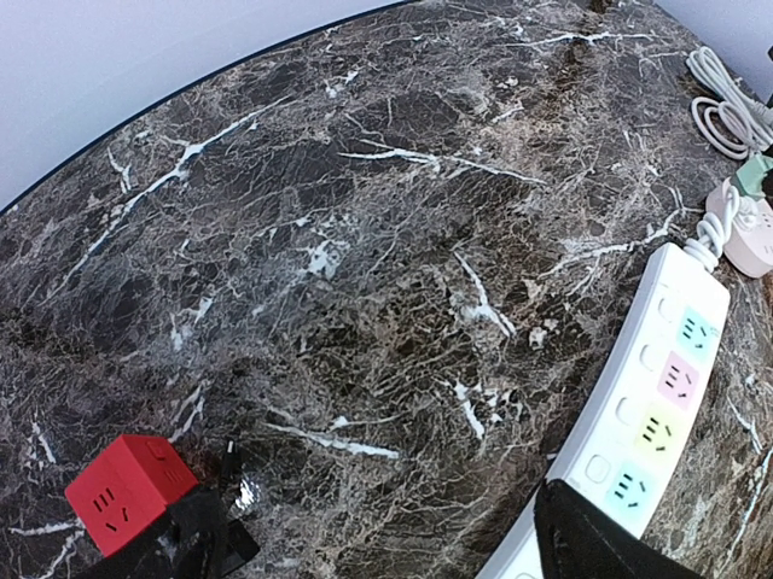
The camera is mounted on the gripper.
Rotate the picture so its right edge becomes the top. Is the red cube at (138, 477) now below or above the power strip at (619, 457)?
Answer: below
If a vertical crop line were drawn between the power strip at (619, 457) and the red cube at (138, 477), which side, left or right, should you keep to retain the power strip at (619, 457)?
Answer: right
